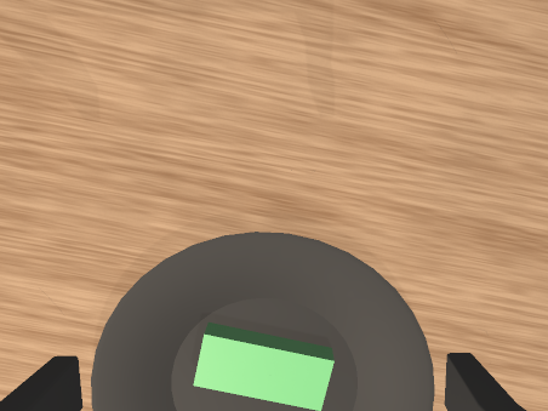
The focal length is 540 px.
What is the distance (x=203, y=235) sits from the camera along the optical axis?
287 millimetres

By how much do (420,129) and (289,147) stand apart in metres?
0.07

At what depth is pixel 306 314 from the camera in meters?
0.29

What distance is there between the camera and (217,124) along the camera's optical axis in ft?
0.91

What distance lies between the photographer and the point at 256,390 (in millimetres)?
281

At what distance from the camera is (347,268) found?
0.27 meters

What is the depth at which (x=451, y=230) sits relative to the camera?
0.28 metres

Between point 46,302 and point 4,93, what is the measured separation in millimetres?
110

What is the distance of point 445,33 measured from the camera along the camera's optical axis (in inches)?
10.44

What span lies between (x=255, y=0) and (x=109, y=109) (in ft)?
0.30

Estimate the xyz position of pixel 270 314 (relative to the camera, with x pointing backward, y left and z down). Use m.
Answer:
(-0.290, 0.002, 0.059)

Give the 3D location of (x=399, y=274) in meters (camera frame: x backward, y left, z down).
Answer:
(-0.288, -0.068, 0.038)

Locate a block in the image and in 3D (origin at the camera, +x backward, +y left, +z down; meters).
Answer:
(263, 366), at (-0.278, 0.005, 0.084)

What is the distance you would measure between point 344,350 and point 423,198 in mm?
94

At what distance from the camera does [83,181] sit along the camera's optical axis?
0.28 m
